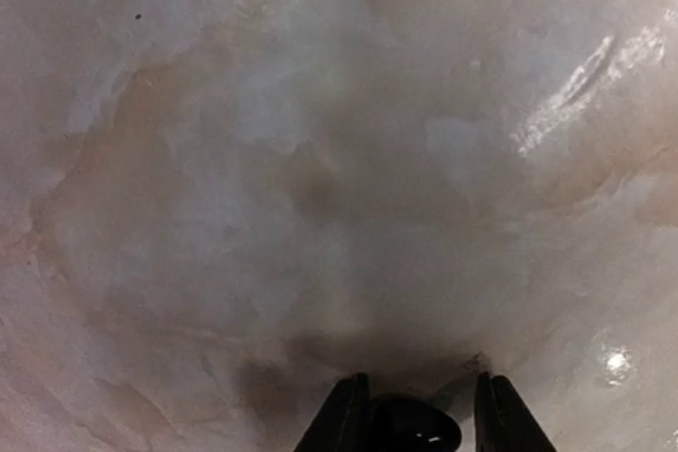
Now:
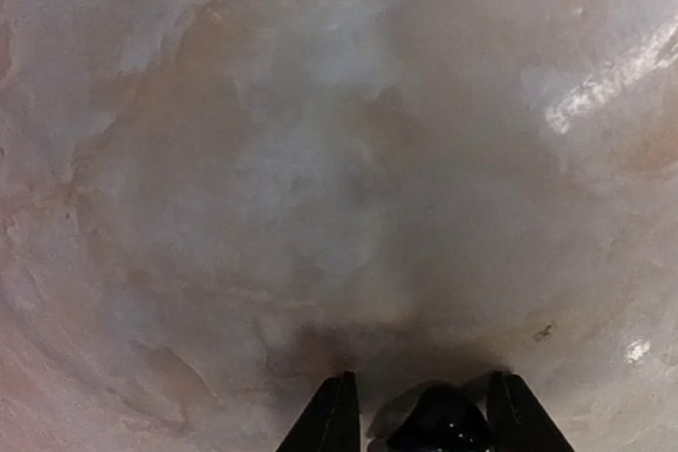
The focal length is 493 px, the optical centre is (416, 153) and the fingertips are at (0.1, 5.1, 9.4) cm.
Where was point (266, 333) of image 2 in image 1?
[214, 367]
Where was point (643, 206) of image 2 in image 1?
[558, 240]
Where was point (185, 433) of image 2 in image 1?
out of view
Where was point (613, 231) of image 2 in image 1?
[529, 265]
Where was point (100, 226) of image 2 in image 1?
[59, 271]
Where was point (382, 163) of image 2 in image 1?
[303, 212]
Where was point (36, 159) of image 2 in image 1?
out of view
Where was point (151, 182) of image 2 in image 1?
[100, 232]
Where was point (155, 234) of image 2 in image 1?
[107, 278]
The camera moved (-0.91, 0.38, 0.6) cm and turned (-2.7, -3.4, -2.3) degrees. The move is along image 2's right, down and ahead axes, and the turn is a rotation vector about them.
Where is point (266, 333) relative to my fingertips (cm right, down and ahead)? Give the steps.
Match in image 1: (214, 367)
Lens distortion: too large to triangulate
Depth by eye ≈ 8.8 cm
Right of the camera ≈ -2.9 cm
Down from the camera ≈ 3.5 cm
From the fingertips = (right, down, depth) - fingertips = (-2.9, 3.5, 8.8) - (0.1, 5.1, 9.4) = (-3.0, -1.6, -0.6) cm
Between the fingers? maybe
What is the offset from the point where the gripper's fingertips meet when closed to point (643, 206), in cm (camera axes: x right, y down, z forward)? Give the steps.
Match in image 1: (558, 240)
Lens distortion: too large to triangulate
Depth by eye ≈ 7.8 cm
Right of the camera ≈ 3.9 cm
Down from the camera ≈ 0.9 cm
From the fingertips = (right, down, depth) - fingertips = (3.9, 0.9, 7.8) - (0.1, 5.1, 9.4) = (3.8, -4.2, -1.6) cm
Between the fingers? no
